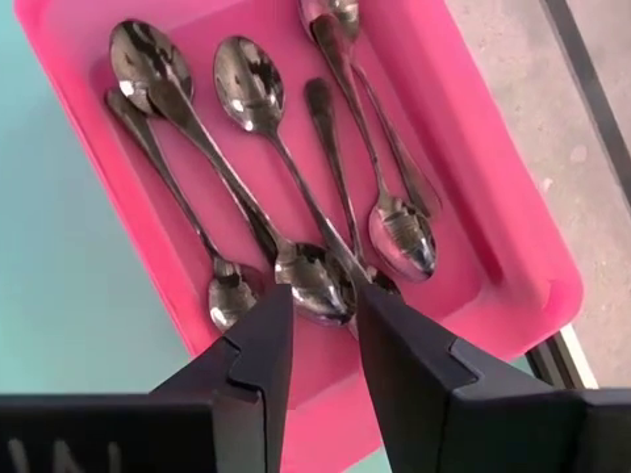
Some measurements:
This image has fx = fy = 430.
<question>How far forward until the jaws are level with the pink tray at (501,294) (inches)? A rough figure will do.</question>
<answer>5</answer>
<question>State the lateral offset of the pink tray with respect to the gripper tips. Answer in inches. A rough figure will do.</question>
<answer>right 4</answer>
